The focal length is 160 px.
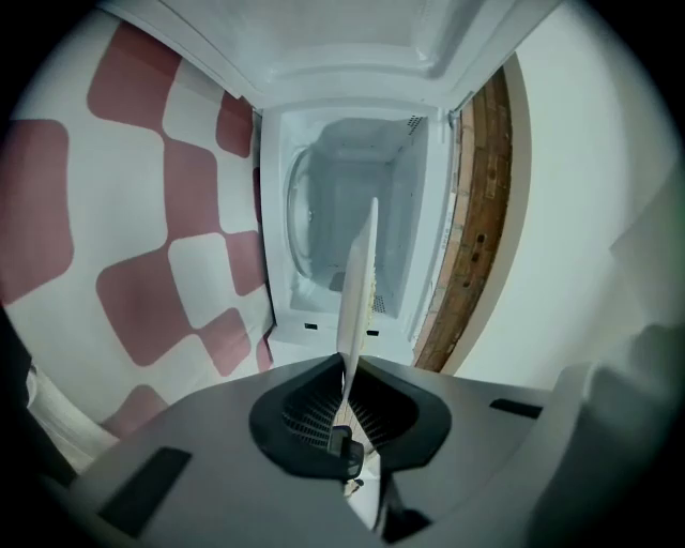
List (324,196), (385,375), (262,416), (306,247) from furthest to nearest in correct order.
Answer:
1. (324,196)
2. (306,247)
3. (385,375)
4. (262,416)

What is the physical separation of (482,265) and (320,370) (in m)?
0.735

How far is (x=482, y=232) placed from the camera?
0.485 metres

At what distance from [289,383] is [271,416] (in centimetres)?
2.2

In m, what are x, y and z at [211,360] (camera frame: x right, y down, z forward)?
(-0.146, 0.098, 0.141)

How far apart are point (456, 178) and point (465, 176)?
3.6cm

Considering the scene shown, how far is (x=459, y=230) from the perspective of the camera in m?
0.498

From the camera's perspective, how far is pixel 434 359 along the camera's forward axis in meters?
0.737

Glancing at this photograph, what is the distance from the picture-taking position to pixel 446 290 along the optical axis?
0.589 m

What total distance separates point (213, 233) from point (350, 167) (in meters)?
0.359

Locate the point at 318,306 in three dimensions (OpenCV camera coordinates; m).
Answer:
(-0.037, 0.055, 0.261)

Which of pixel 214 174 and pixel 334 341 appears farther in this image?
pixel 334 341

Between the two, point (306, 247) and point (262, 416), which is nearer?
point (262, 416)

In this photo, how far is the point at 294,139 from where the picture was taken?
0.186 m

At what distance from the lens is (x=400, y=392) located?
0.059m

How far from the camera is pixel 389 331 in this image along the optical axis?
24.3 centimetres

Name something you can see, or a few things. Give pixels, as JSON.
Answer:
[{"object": "plate", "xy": [359, 283]}]

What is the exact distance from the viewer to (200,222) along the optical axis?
123 mm
